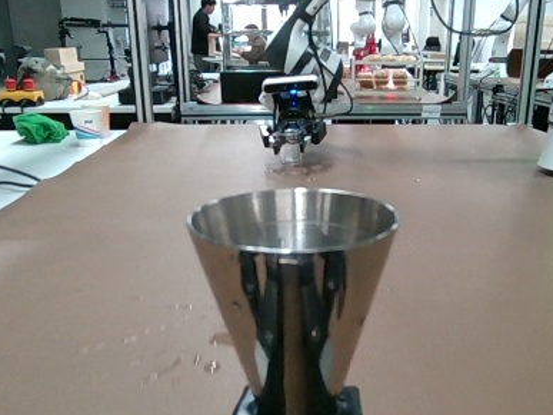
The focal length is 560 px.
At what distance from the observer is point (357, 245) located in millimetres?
100

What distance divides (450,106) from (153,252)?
1892mm

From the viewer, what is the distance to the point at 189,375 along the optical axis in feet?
1.407

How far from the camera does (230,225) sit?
0.418ft

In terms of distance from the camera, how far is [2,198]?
97.1 centimetres

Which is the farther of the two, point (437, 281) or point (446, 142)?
point (446, 142)

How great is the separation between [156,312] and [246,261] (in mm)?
454

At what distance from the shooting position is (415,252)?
2.190 feet

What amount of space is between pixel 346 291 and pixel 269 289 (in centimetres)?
1.4

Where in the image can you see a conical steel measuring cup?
(292, 308)

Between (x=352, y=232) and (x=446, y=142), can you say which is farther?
(x=446, y=142)

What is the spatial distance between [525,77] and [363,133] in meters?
0.558

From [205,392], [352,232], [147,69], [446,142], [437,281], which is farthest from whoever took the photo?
[147,69]

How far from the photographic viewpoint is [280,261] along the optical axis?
0.098 meters

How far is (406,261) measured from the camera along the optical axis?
64.2 cm

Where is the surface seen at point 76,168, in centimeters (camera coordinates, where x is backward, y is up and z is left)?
(-116.2, 7.8, 39.8)

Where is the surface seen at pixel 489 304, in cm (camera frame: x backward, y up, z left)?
(-52.8, -9.6, -21.1)

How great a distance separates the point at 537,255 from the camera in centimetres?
64.5
